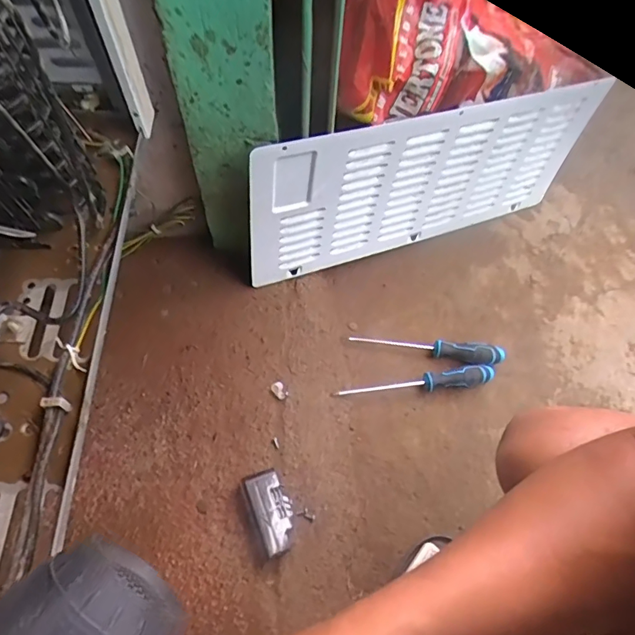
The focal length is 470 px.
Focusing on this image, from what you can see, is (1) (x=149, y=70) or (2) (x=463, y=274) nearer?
(1) (x=149, y=70)

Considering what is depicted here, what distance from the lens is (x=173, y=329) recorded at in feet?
2.413

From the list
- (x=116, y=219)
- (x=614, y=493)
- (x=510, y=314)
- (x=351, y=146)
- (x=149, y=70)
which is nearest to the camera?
(x=614, y=493)

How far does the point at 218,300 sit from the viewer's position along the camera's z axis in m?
0.750

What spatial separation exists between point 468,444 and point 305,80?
0.554 meters

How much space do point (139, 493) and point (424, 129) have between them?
24.28 inches

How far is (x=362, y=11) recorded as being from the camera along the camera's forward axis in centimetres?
51.4

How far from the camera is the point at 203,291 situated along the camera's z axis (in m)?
0.761

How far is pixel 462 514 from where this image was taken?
2.198 ft

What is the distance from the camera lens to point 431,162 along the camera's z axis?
2.313 feet

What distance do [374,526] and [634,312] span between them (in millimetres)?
615

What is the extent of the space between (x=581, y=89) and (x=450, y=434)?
0.532 metres

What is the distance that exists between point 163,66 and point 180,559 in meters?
0.582

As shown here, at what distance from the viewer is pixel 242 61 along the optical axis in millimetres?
484

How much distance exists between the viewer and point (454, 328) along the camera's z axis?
813mm

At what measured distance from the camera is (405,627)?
24.4 cm

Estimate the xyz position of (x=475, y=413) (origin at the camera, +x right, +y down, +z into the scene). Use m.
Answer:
(0.248, 0.150, 0.741)

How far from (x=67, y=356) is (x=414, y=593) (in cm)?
30.1

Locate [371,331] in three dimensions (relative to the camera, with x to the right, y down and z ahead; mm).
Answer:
(91, 24, 794)

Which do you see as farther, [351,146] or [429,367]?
[429,367]

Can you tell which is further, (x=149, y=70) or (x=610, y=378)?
(x=610, y=378)

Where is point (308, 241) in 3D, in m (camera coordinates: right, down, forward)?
(-0.014, -0.118, 0.734)

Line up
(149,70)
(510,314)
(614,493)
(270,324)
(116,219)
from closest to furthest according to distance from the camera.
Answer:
(614,493), (116,219), (149,70), (270,324), (510,314)
